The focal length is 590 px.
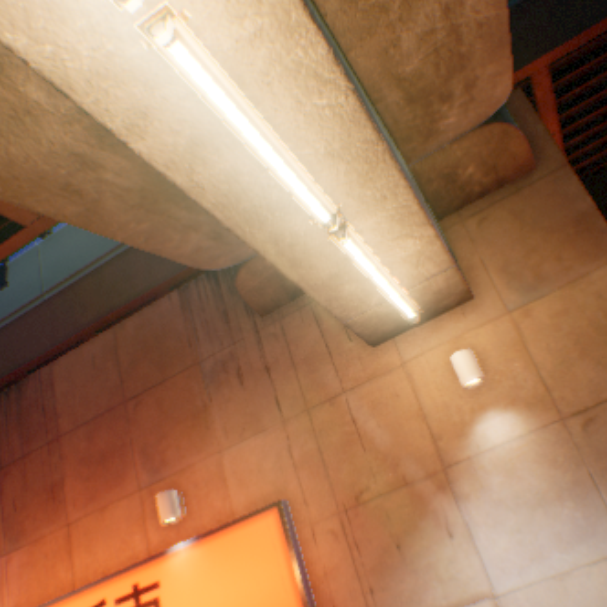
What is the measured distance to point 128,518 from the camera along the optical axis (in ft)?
29.0

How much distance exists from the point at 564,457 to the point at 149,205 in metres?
5.22

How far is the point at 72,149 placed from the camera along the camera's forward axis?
4905 mm

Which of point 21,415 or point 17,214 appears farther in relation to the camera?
point 21,415

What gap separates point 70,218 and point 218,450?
13.6 feet

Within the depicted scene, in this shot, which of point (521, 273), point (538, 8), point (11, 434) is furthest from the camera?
point (11, 434)

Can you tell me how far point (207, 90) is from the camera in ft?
12.7

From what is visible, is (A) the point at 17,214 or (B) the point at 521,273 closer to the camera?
(B) the point at 521,273

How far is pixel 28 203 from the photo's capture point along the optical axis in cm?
531

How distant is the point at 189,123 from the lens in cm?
419

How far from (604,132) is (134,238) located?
8536 millimetres

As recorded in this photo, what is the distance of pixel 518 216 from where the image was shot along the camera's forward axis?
7.66 meters

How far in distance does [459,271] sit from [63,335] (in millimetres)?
7590

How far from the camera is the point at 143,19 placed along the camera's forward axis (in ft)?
11.5

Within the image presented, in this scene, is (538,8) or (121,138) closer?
(121,138)

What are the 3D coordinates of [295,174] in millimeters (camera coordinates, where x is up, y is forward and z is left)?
(1010, 4818, 51)

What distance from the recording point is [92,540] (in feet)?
29.5

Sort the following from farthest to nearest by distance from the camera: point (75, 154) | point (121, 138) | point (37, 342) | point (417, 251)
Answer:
point (37, 342)
point (417, 251)
point (75, 154)
point (121, 138)

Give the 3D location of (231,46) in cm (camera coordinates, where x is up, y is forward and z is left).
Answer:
(156, 381, 43)

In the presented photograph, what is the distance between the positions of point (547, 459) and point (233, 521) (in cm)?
415

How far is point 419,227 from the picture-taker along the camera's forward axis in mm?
5904

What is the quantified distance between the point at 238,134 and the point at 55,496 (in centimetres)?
782

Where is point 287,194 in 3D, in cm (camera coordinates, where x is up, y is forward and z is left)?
(89, 502, 11)
